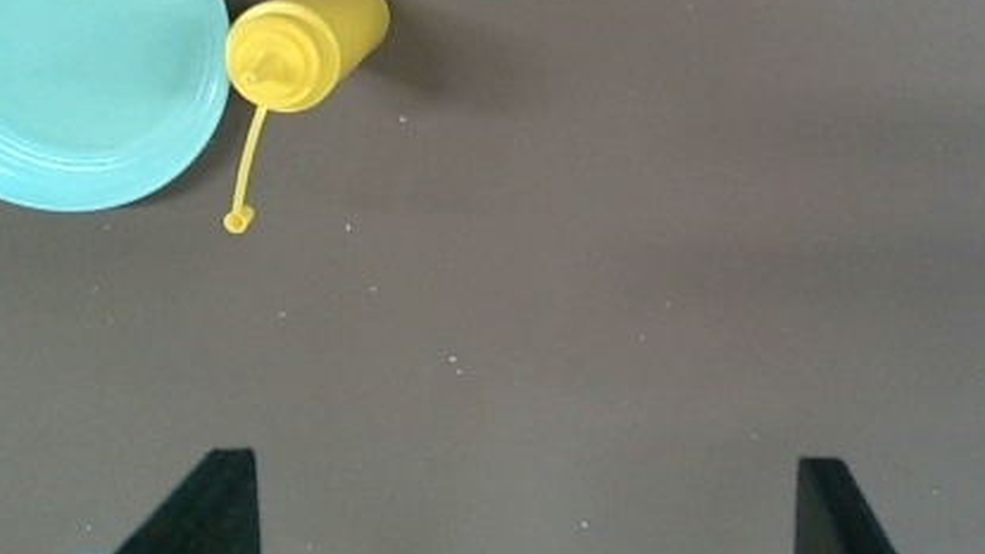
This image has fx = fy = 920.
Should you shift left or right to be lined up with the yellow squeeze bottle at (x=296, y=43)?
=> For the yellow squeeze bottle at (x=296, y=43), it's left.
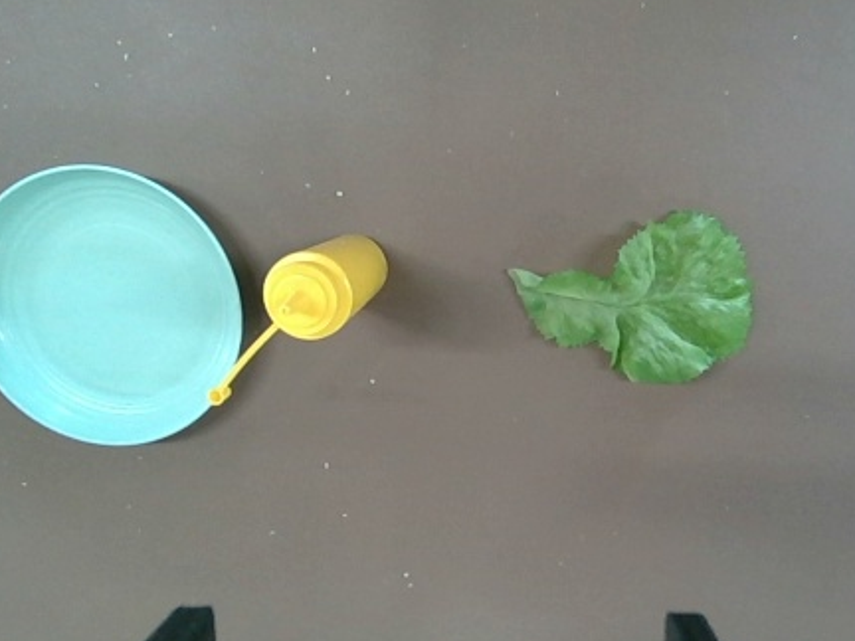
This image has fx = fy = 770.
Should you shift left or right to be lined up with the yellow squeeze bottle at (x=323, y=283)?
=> For the yellow squeeze bottle at (x=323, y=283), it's left.
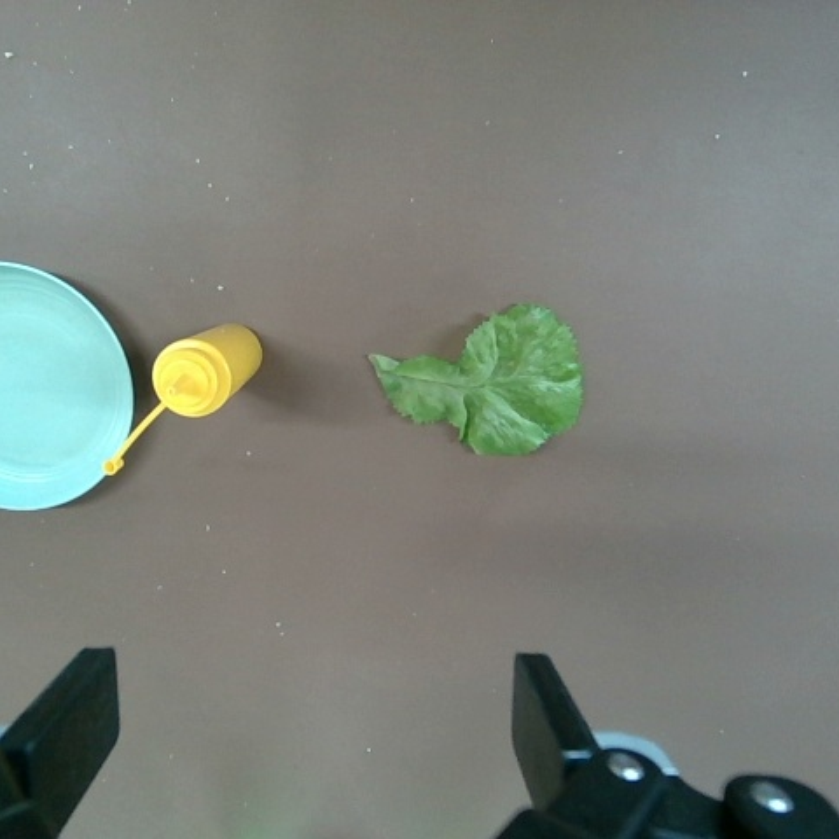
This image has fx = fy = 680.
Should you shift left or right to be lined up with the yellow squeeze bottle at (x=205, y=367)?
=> For the yellow squeeze bottle at (x=205, y=367), it's left.
